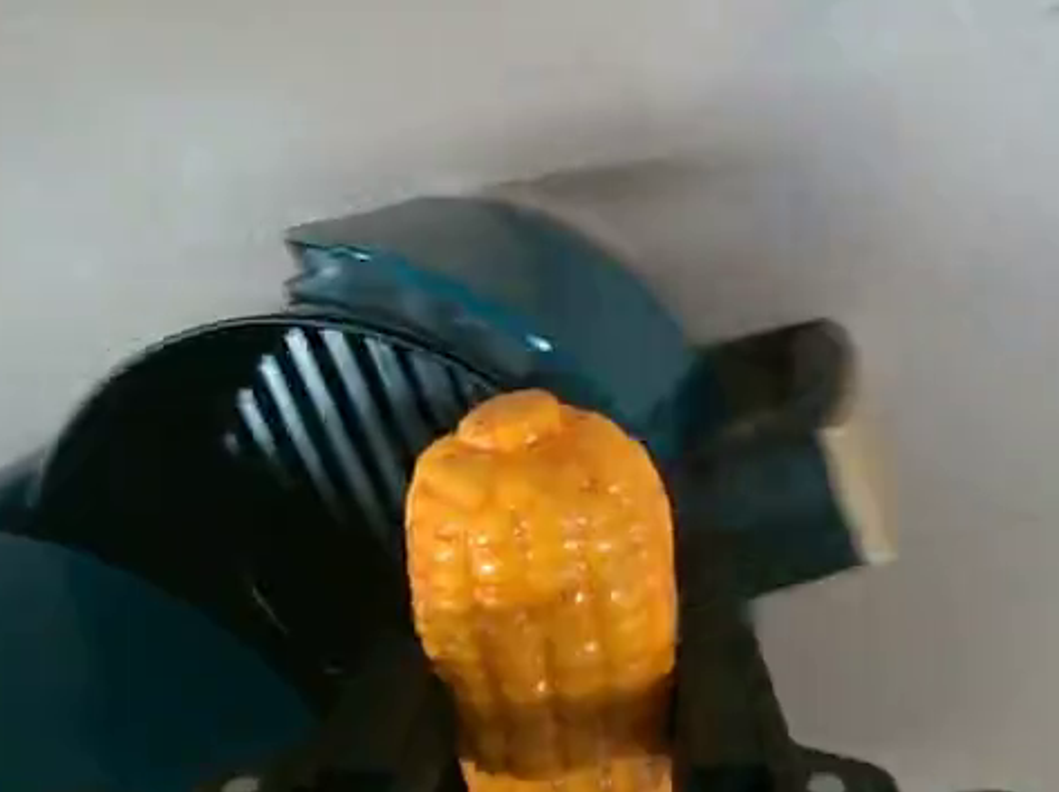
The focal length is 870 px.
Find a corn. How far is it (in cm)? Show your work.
Location: (547, 589)
Edge pixels: (428, 666), (674, 653)
Apparent size = √((674 - 428)² + (666 - 653)²) = 246 px
Actual size ≈ 3.6 cm
Distance from the camera = focal length · actual size / apparent size = 870 · 3.6 / 246 = 12.7 cm
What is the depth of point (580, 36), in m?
0.288
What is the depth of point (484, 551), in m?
0.118
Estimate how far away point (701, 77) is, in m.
0.285
